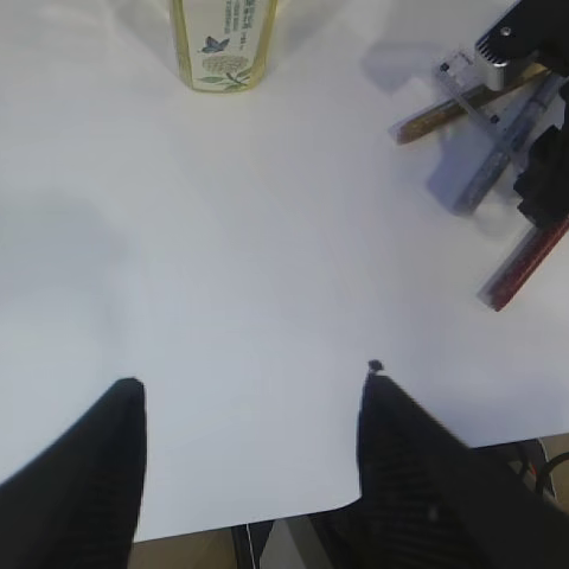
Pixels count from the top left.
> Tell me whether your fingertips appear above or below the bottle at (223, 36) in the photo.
In the photo, the fingertips are below the bottle at (223, 36).
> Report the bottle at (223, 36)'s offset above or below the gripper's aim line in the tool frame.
The up/down move of the end effector in its own frame that lines it up with the bottle at (223, 36) is 0.075 meters up.
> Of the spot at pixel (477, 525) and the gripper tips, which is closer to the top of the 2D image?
The gripper tips are nearer the top of the 2D image than the spot at pixel (477, 525).
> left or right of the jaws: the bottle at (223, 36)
To line up with the bottle at (223, 36), the gripper must shift left.
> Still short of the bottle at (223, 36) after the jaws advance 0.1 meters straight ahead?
yes
